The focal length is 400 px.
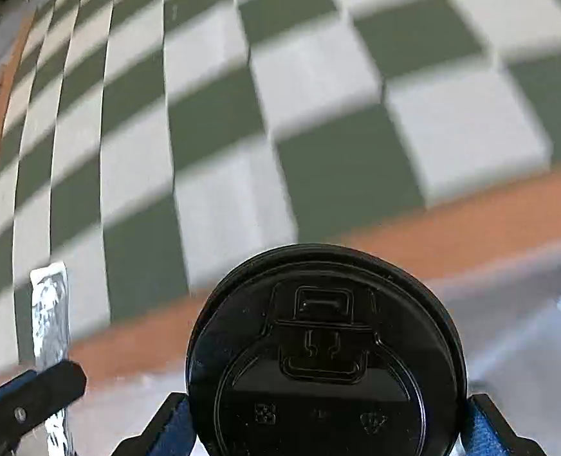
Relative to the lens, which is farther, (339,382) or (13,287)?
(13,287)

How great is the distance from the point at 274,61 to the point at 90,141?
7.30 inches

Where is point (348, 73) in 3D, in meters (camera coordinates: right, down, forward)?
(0.042, -0.104, 0.248)

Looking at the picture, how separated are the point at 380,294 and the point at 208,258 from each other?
0.526 ft

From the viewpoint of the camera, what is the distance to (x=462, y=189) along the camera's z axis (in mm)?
198

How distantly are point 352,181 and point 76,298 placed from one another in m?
0.231

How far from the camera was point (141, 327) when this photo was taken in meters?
0.254

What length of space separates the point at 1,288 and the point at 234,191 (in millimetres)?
297

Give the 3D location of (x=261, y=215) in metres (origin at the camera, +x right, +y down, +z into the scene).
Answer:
(-0.011, -0.007, 0.240)

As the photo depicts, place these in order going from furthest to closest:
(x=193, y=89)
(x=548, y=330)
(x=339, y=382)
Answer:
1. (x=548, y=330)
2. (x=193, y=89)
3. (x=339, y=382)

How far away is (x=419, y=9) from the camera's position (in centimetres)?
24.5

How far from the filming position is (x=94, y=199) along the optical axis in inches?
12.17

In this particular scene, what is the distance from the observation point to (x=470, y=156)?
20.2cm

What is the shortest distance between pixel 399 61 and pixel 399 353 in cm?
20.4

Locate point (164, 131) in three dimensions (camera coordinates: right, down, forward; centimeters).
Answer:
(-9.1, -7.7, 29.6)

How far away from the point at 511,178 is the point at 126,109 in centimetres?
30.6

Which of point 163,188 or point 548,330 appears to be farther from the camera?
point 548,330

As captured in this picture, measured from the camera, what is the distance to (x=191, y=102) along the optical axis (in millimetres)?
294

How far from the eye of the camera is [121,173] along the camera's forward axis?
11.93 inches

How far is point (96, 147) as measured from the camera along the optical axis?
1.078 ft

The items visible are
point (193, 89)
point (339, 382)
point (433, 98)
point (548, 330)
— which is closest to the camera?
point (339, 382)

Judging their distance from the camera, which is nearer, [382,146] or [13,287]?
[382,146]

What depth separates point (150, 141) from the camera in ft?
0.981
